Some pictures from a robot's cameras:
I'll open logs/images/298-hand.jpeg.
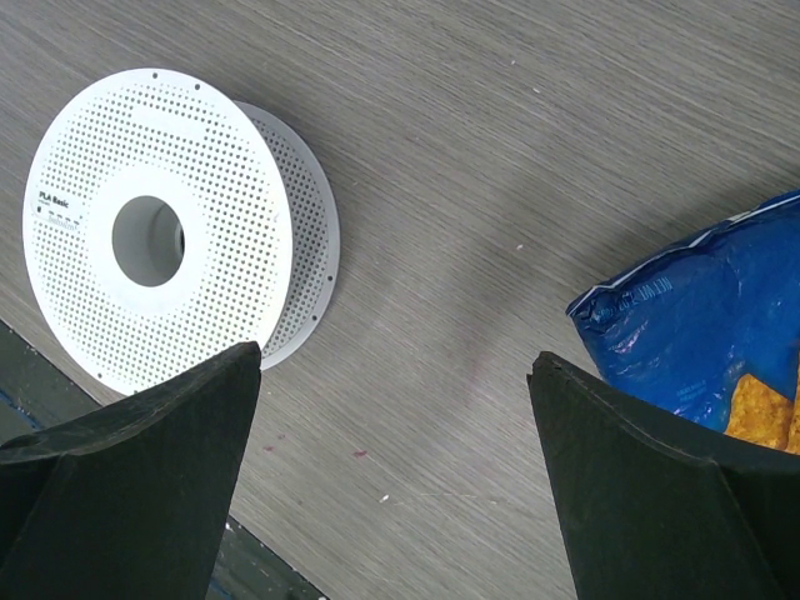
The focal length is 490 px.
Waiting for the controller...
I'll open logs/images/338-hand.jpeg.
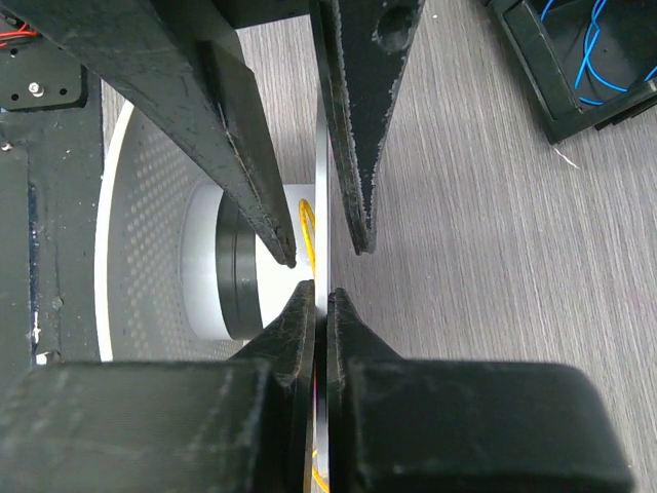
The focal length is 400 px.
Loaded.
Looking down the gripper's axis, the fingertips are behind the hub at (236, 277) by 2.2 centimeters.
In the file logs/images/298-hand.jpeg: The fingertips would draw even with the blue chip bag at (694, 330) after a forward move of 5.7 centimeters.
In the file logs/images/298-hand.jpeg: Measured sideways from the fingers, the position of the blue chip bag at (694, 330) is 14.3 centimeters to the right.
